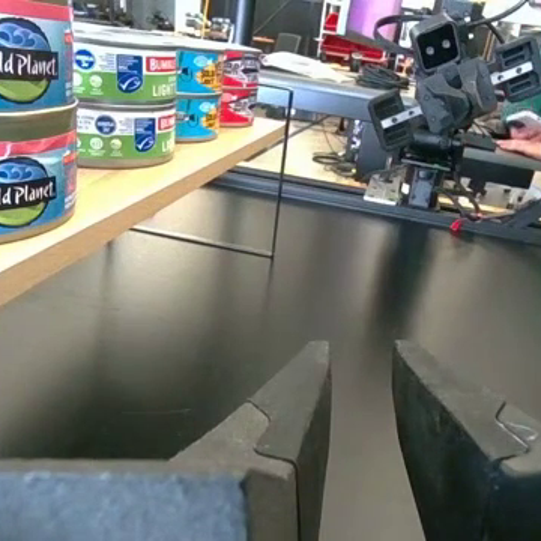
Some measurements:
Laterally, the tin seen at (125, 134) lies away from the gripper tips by 11.4 centimetres to the left.
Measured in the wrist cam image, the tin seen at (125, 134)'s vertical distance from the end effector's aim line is 3.8 centimetres up.
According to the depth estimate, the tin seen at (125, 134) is 26.1 centimetres from the camera.
